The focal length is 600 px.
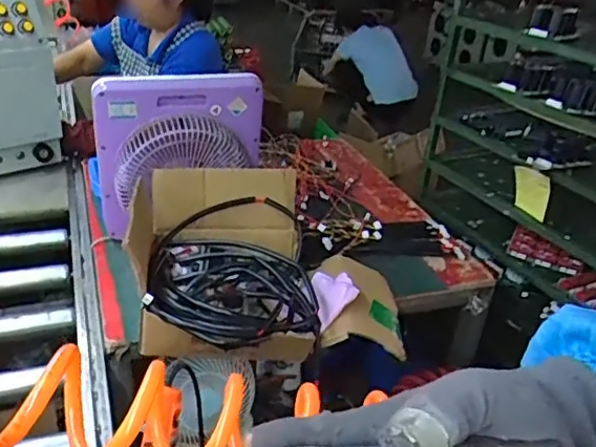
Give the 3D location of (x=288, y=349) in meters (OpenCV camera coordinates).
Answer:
(-0.016, 0.193, 0.918)

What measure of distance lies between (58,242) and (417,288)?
0.768 m

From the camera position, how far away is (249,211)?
111.4 centimetres

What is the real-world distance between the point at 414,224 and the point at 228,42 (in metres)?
1.331

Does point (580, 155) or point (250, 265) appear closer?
point (250, 265)

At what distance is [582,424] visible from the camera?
297 mm

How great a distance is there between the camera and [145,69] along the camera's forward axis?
1.670m

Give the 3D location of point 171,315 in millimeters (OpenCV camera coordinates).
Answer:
(-186, 135, 872)

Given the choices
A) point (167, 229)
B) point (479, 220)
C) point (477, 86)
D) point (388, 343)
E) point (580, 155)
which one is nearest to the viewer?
point (388, 343)

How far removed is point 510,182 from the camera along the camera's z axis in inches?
56.58

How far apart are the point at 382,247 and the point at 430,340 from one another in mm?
223

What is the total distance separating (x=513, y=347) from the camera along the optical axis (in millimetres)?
1503

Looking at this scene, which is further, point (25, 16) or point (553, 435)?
point (25, 16)

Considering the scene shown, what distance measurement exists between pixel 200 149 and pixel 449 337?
2.121 feet

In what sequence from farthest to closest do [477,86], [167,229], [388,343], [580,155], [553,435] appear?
[477,86], [580,155], [167,229], [388,343], [553,435]

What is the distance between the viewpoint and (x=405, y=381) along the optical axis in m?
1.175

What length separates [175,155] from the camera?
3.465ft

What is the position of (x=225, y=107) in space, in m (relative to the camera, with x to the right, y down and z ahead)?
(-0.135, -0.215, 1.104)

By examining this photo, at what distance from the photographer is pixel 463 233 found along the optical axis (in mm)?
1492

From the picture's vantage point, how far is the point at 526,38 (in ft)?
4.108

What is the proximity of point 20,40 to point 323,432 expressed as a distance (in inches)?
51.15

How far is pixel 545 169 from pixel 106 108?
2.887ft

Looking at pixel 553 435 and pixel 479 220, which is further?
pixel 479 220
